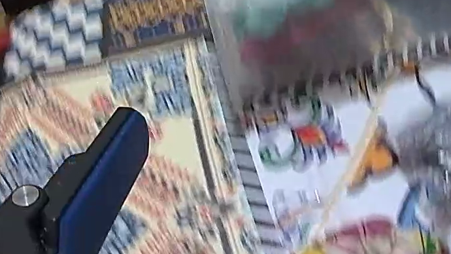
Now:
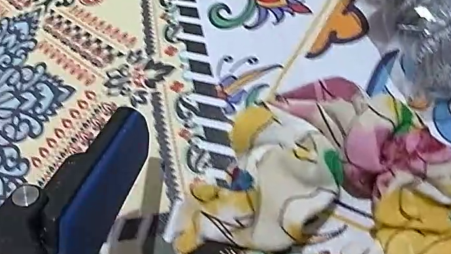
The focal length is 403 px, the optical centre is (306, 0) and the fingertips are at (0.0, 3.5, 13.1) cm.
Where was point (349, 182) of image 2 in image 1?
out of view
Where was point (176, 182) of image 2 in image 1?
out of view
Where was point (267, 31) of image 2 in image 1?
[313, 172]
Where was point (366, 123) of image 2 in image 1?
out of view
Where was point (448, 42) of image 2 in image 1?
out of view
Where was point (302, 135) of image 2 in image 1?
out of view
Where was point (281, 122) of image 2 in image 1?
out of view
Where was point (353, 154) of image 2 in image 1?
out of view
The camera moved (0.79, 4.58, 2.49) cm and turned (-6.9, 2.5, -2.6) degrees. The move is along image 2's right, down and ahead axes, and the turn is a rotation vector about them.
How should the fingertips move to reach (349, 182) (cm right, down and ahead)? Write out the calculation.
In image 1: out of view, so can't triangulate
Estimated depth ≈ 11.2 cm
Right of the camera ≈ 1.3 cm
Down from the camera ≈ 5.5 cm
Offset = (right, down, depth) - fingertips = (1.3, 5.5, 11.2) - (0.0, 3.5, 13.1) = (1.3, 2.0, -1.9) cm
If I closed now, would that point be between the fingertips? maybe
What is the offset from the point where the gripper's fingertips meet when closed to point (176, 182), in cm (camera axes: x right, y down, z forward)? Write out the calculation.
In image 1: out of view, so can't triangulate
Estimated depth ≈ 11.7 cm
Right of the camera ≈ -4.2 cm
Down from the camera ≈ 6.0 cm
Offset = (right, down, depth) - fingertips = (-4.2, 6.0, 11.7) - (0.0, 3.5, 13.1) = (-4.2, 2.5, -1.4) cm
If I closed now, would that point be between the fingertips? no
